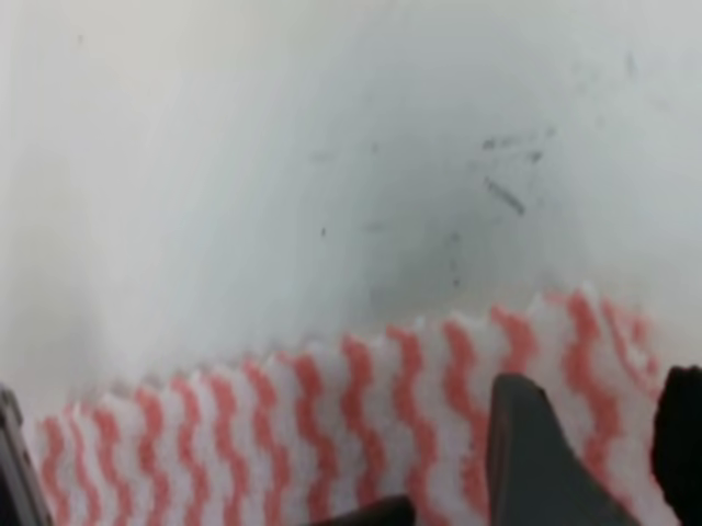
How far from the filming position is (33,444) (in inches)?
9.26

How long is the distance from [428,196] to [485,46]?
0.144 feet

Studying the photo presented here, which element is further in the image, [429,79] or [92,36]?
[92,36]

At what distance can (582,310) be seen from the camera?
160 millimetres

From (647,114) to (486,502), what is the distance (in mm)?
102

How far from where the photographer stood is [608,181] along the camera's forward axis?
0.538 ft

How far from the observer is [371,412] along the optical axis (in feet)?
0.589

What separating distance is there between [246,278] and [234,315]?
0.039ft

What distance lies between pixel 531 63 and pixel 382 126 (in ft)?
0.143

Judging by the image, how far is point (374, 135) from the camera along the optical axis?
0.195 meters

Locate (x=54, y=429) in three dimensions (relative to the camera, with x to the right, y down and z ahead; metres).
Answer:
(-0.098, 0.050, 0.232)

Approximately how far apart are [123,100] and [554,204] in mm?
160

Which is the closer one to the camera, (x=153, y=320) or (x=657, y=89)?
(x=657, y=89)

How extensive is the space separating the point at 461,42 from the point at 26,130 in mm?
177

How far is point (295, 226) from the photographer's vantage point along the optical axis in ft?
0.665

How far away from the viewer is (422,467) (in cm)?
17.1

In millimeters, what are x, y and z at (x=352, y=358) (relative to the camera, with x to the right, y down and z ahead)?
(4, 21, 185)

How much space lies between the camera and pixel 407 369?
0.582 ft

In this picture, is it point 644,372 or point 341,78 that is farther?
point 341,78

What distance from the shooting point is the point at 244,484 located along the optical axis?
19.4cm

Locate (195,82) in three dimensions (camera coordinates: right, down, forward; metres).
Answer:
(-0.049, -0.069, 0.231)
